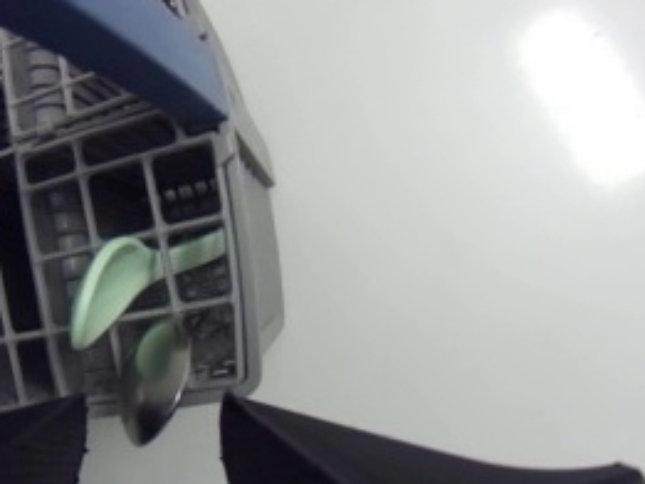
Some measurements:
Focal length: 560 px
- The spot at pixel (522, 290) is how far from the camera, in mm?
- Close to 244 mm.
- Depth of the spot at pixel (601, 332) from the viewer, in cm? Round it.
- Somewhere near 24 cm.
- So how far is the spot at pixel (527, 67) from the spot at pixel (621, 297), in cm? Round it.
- Close to 11 cm.
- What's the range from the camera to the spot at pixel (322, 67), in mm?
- About 251 mm.
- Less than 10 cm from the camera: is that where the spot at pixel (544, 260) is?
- no
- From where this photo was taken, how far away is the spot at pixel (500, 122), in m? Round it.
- Roughly 0.25 m from the viewpoint.
